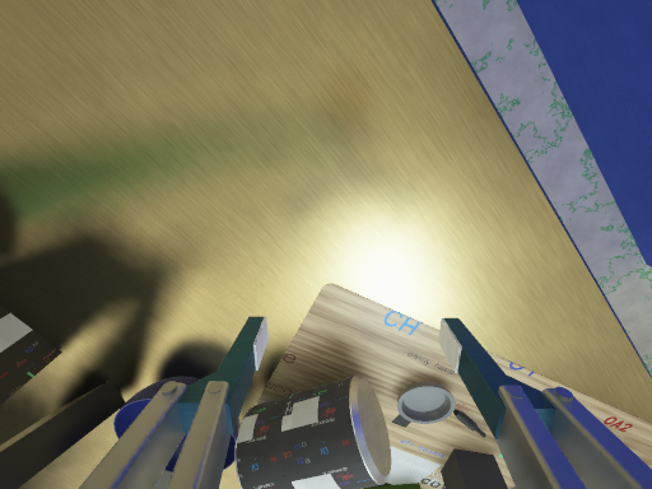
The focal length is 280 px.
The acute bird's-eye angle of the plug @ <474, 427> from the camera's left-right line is 44°.
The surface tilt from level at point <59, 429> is 90°.
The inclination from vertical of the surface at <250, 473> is 53°.
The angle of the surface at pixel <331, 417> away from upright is 18°.
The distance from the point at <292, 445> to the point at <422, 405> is 5 in.
